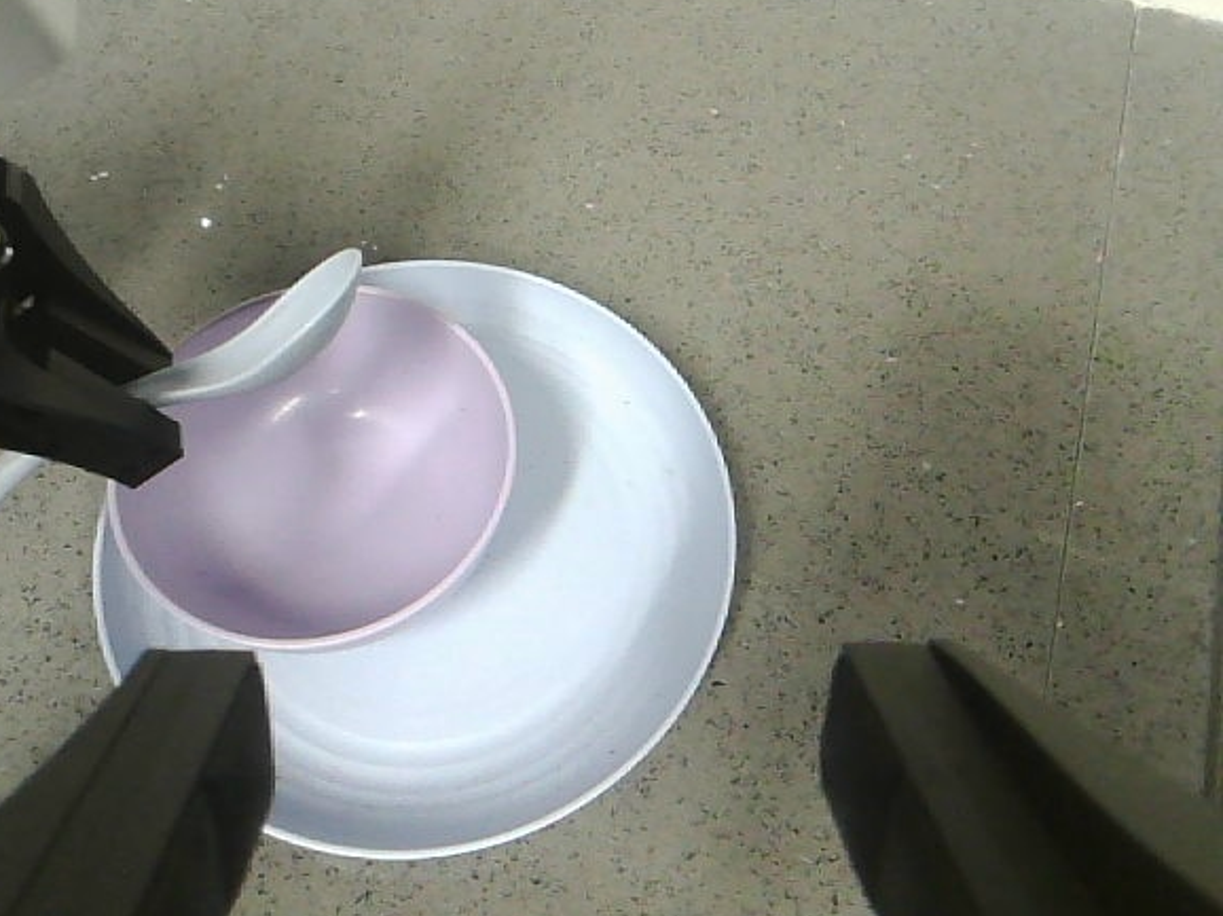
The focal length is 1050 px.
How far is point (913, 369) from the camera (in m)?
0.44
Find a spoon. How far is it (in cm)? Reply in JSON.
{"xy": [303, 318], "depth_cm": 30.9}
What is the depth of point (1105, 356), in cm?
44.4
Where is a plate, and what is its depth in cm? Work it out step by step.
Location: (453, 735)
Edge pixels: (432, 854), (585, 298)
Size in pixels = sqrt((585 - 432)**2 + (854 - 298)**2) = 577 px
True size ~ 21.2 cm
Depth = focal length * true size / size in pixels = 1050 * 21.2 / 577 = 38.6 cm
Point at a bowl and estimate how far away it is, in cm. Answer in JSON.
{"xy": [337, 496], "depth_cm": 39.3}
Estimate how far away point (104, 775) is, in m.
0.09
